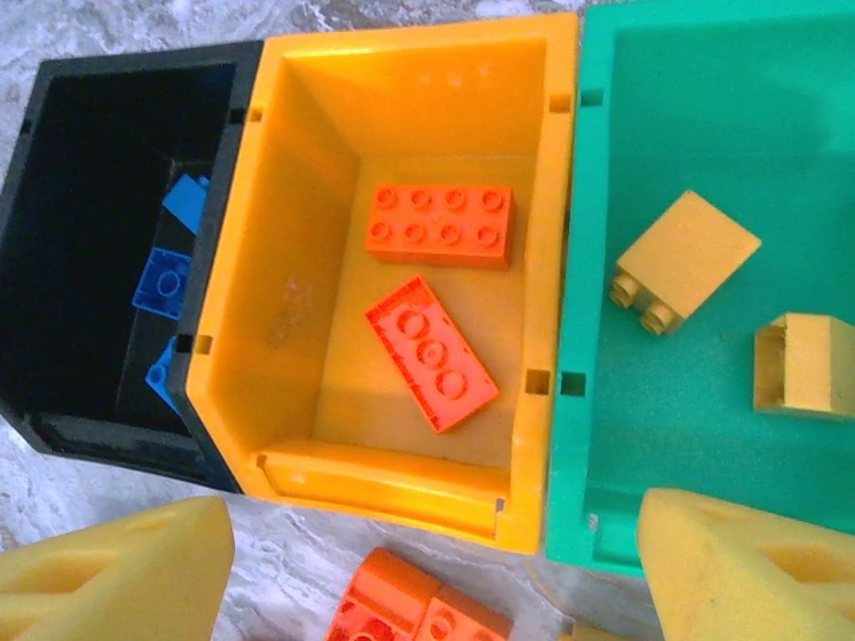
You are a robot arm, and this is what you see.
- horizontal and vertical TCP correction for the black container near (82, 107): 16.7 centimetres to the left, then 5.9 centimetres up
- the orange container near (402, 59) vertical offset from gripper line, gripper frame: 7.8 centimetres up
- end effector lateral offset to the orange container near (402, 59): 1.0 centimetres to the left
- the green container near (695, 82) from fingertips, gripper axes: 9.1 centimetres to the right, then 7.0 centimetres up, then 12.6 centimetres forward
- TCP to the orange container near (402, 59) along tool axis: 14.3 centimetres
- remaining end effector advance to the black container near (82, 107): 19.9 centimetres
